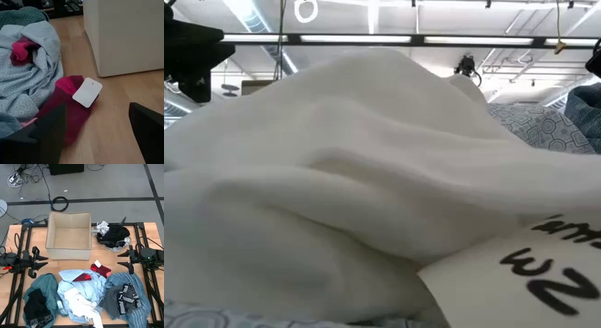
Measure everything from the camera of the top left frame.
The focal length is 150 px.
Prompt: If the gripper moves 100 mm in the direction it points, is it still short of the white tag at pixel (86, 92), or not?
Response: Yes

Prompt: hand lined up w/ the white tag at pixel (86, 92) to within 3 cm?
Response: No

